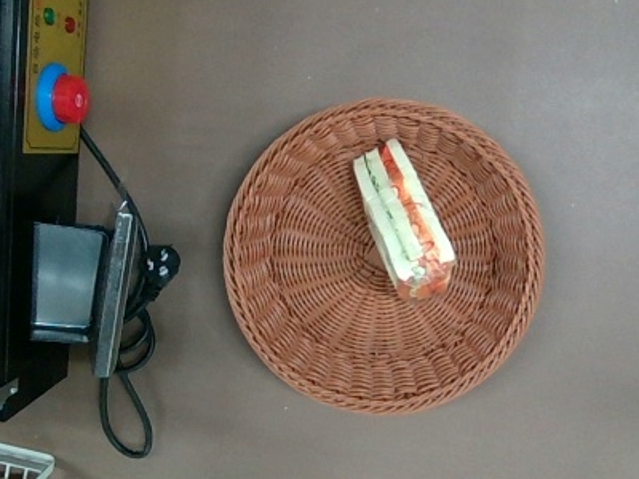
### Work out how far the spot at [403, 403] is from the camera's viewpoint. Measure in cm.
58.1 centimetres

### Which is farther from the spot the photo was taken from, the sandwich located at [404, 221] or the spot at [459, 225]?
The spot at [459, 225]

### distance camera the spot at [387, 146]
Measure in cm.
56.5 centimetres

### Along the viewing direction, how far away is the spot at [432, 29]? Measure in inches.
22.9 inches

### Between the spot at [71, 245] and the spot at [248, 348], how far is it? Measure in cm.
19.7 centimetres

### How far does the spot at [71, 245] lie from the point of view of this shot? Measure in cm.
56.4 centimetres

